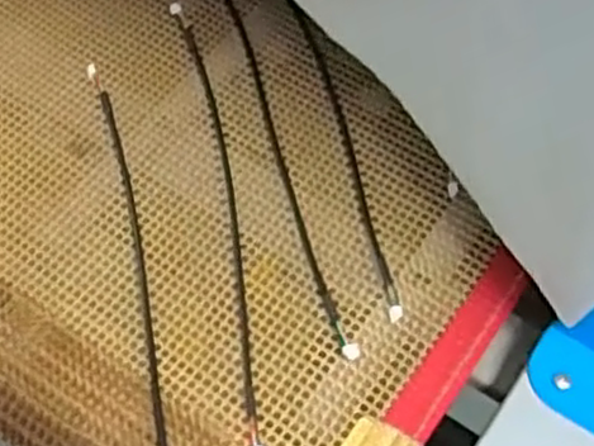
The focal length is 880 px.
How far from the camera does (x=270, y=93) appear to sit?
509 mm

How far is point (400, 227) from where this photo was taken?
46.0 centimetres

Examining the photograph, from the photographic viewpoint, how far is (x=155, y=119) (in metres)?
0.487

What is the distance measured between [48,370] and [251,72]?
0.217 meters

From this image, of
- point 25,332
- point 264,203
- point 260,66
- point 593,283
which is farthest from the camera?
point 260,66

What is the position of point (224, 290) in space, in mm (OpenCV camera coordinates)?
(-35, 33, 429)

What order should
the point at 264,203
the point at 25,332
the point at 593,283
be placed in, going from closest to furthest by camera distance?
the point at 593,283 → the point at 25,332 → the point at 264,203

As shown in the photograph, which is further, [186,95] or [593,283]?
[186,95]

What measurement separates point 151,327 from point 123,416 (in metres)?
0.048

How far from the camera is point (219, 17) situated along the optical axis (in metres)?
0.541

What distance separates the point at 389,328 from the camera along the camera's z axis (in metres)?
0.423

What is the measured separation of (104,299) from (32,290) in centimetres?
3.6

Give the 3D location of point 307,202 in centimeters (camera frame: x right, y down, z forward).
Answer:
(0.5, -1.1, 46.7)

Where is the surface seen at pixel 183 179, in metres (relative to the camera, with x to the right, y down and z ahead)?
(-0.061, -0.023, 0.466)

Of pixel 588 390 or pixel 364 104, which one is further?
pixel 364 104

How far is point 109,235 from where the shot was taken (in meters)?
0.442

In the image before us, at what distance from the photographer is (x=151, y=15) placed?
1.738 feet

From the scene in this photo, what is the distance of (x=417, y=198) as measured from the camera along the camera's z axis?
1.544 ft

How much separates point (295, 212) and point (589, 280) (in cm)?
15.3

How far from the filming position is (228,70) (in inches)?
20.30

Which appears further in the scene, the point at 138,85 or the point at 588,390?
the point at 138,85

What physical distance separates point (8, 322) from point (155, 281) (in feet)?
0.243

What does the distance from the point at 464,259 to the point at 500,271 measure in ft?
0.061
